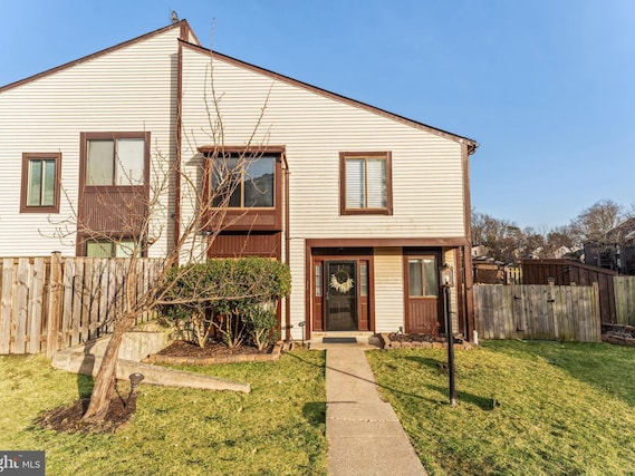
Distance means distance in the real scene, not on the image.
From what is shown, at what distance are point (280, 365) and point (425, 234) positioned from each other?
529 centimetres

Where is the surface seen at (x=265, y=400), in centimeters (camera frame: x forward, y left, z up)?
(478, 79, -247)

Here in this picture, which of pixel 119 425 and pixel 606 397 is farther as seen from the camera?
pixel 606 397

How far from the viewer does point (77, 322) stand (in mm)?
5654

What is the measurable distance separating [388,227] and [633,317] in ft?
27.5

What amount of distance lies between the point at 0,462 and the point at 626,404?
318 inches

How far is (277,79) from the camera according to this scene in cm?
938

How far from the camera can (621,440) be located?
3.77 metres

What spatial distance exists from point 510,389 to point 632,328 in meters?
7.12

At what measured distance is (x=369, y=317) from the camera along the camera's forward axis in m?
9.10

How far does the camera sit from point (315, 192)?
29.9ft

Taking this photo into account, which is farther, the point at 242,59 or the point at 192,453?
the point at 242,59

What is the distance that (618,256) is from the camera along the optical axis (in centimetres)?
3053

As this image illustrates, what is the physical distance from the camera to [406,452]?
11.4 ft

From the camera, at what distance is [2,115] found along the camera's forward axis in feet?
31.9

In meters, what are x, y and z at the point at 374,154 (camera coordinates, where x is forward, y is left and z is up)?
(9.16, -1.68, 2.45)

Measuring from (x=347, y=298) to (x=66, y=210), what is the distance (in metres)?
8.67

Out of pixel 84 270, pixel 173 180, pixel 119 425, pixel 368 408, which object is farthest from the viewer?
pixel 173 180

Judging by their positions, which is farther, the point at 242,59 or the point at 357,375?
the point at 242,59

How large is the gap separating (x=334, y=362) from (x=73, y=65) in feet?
37.8

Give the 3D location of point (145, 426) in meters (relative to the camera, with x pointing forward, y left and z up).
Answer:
(3.82, 2.06, -2.27)

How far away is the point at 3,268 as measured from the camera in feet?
17.4

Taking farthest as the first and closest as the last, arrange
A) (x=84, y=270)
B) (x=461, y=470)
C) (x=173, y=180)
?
(x=173, y=180) → (x=84, y=270) → (x=461, y=470)
